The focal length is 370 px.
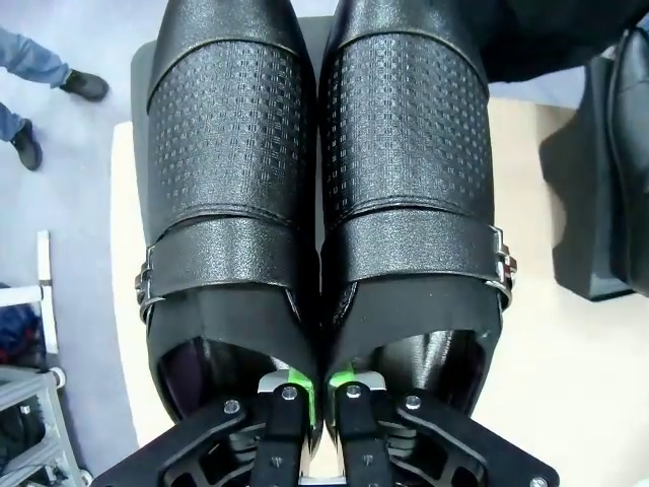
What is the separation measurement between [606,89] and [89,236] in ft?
5.45

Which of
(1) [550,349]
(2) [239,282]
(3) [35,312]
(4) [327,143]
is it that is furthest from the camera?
(3) [35,312]

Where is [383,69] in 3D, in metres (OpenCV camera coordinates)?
(0.021, -0.062, 0.116)

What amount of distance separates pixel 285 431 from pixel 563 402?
0.44 metres

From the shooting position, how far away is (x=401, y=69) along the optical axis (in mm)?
115

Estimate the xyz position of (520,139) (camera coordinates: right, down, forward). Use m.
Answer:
(0.230, -0.128, 0.375)

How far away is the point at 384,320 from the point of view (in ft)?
0.34

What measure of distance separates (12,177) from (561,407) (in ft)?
7.15

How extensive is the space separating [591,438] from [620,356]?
12.1 cm

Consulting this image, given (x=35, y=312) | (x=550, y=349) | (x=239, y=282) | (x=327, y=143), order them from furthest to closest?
1. (x=35, y=312)
2. (x=550, y=349)
3. (x=327, y=143)
4. (x=239, y=282)

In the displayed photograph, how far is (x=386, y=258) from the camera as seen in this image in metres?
0.11

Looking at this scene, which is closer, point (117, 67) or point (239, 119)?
point (239, 119)

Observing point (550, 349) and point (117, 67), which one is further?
point (117, 67)

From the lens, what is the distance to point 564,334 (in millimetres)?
366

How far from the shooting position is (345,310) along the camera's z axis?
11.2cm

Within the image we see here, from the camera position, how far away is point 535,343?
0.37 metres

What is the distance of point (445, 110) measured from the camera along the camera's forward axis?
0.12 m

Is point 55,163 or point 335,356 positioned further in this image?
point 55,163

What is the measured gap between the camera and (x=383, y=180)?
0.11 meters

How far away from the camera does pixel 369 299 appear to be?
10.8 centimetres

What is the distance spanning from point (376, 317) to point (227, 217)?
5.5 centimetres

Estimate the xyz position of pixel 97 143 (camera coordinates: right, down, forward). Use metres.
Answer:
(-0.984, -0.459, 1.349)
